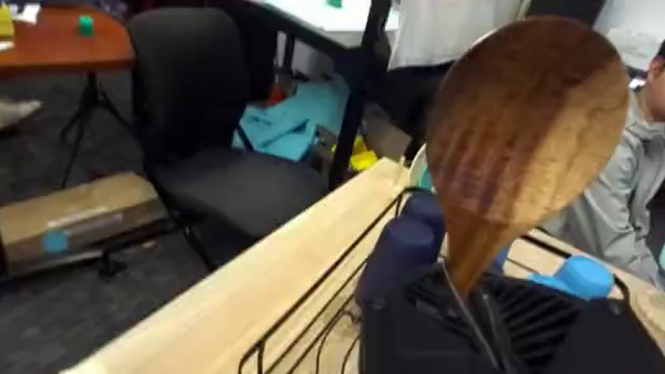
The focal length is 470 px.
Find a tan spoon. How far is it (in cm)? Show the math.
Pixel: (526, 129)
Edge pixels: (449, 72), (567, 204)
Span in pixels = √((567 − 449)² + (204 − 72)²) = 177 px
True span ≈ 6.9 cm
Distance = focal length × true span ÷ span in pixels = 470 × 6.9 ÷ 177 = 18.3 cm
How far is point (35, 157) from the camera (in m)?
2.094
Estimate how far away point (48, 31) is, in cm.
131.7
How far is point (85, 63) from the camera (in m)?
1.218
